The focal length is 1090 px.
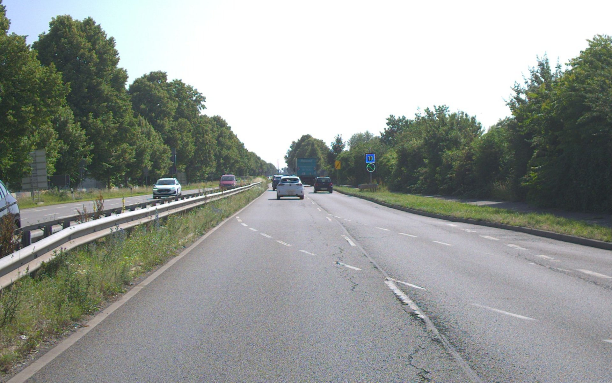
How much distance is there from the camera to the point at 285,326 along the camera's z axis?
36.0 ft

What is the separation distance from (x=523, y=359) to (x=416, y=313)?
3104 mm

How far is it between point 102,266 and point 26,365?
574 cm

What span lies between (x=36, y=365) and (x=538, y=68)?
43.9 meters

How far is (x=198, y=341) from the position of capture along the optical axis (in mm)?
9979

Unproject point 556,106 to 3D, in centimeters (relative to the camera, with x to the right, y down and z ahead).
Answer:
(934, -299, 4039)

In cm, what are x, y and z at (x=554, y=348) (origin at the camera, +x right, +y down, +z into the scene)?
(227, 145, 989)

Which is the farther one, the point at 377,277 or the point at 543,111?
the point at 543,111

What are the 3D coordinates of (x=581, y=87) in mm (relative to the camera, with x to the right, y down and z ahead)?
(9899, -3539, 39005)

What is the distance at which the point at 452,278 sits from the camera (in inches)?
650

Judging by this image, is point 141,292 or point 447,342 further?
point 141,292

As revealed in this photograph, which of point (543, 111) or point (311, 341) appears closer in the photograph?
point (311, 341)

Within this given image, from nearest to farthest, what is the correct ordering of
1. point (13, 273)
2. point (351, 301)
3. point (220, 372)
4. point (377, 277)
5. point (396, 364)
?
1. point (220, 372)
2. point (396, 364)
3. point (13, 273)
4. point (351, 301)
5. point (377, 277)

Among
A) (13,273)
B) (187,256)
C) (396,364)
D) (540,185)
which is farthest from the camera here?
(540,185)

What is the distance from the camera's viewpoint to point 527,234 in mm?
28166

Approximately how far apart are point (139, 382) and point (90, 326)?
2.82m

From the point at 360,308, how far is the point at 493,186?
46741 mm

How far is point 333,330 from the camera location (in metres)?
10.8

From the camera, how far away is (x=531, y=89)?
4922 cm

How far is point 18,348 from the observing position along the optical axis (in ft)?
28.8

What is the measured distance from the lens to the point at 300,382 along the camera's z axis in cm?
809

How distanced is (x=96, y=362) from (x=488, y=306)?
5.82m

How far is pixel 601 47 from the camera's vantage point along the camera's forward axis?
3983 centimetres
